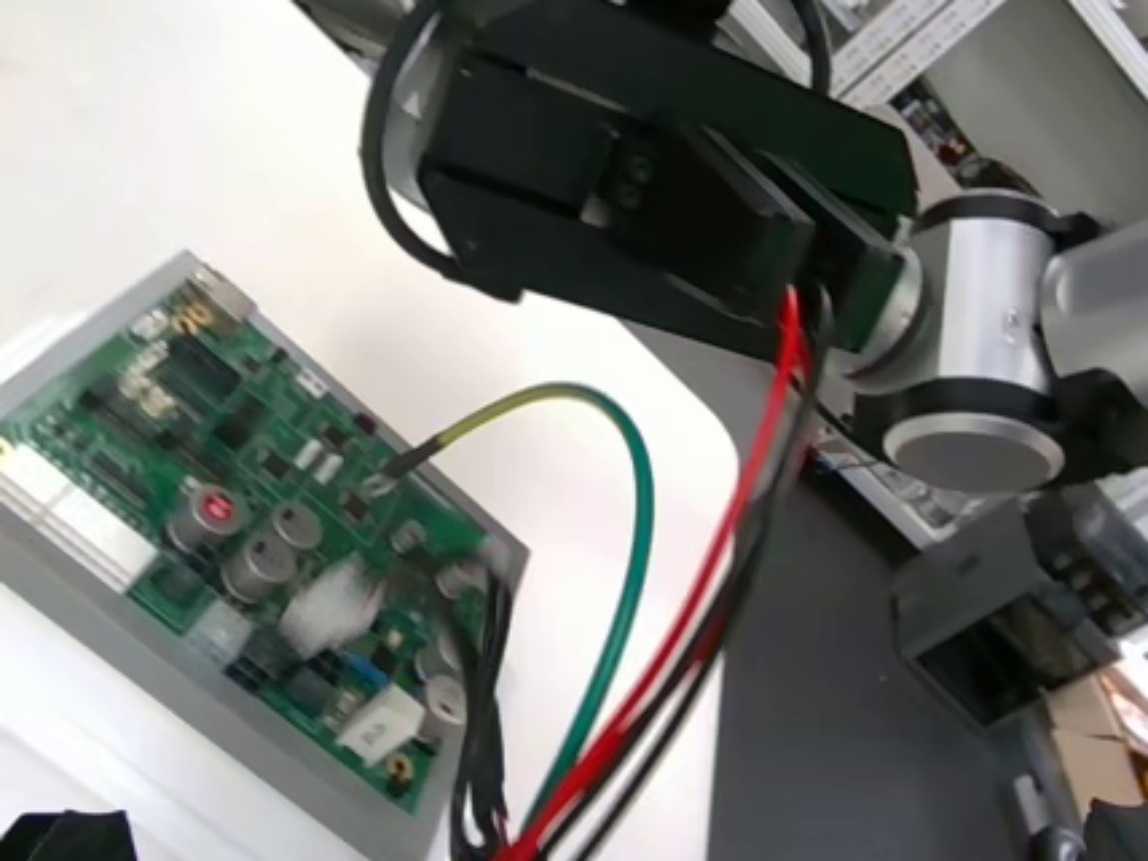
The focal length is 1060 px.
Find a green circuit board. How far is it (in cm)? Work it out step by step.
Position in the image: (194, 390)
Edges: (88, 356), (423, 670)
Apparent span = √((423 − 88)² + (670 − 356)²) = 459 px
Real span ≈ 15.4 cm
Distance = focal length × real span ÷ apparent span = 1060 × 15.4 ÷ 459 = 35.6 cm
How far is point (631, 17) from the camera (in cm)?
22.4
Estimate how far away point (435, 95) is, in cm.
23.2
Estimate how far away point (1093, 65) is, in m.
2.879
